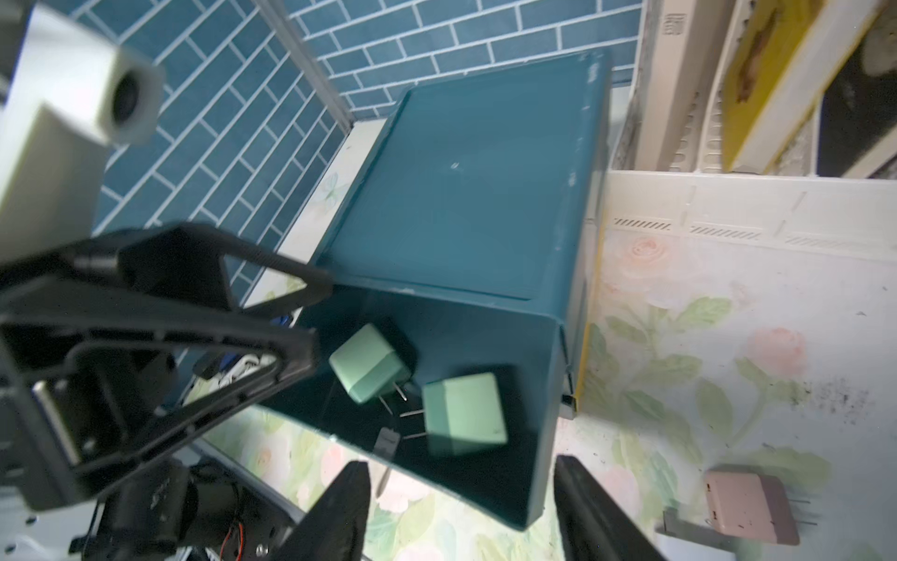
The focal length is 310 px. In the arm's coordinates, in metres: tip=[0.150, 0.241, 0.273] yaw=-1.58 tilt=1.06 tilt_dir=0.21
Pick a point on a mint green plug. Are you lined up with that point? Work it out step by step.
Mint green plug: pixel (471, 410)
Where the gripper would land if lowered vertically: (551, 491)
Error right in the picture ≈ -0.020 m
Error up in the picture ≈ 0.035 m
Picture right, in the arm's axes = (cos(yaw), sin(yaw)) = (cos(-1.58), sin(-1.58)) = (-0.009, -1.000)
Picture up, in the arm's axes = (-sin(yaw), cos(yaw)) = (1.000, -0.009)
Move = error right × picture right + error up × picture up = -0.020 × (-0.009, -1.000) + 0.035 × (1.000, -0.009) = (0.035, 0.020) m
Target = tip + move = (0.150, 0.241) + (0.035, 0.020) = (0.185, 0.261) m
Length of the move = √(0.035² + 0.020²) = 0.040 m
Lined up (within 0.02 m)? 0.040 ≥ 0.02, so no
